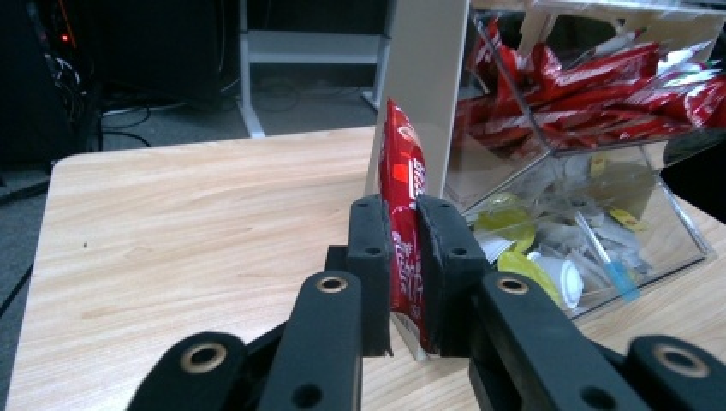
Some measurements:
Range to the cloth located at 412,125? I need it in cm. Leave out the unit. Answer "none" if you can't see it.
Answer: none
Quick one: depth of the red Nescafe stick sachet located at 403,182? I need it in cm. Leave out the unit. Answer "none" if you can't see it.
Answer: 12.1
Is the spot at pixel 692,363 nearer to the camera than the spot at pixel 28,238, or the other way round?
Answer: spot at pixel 692,363
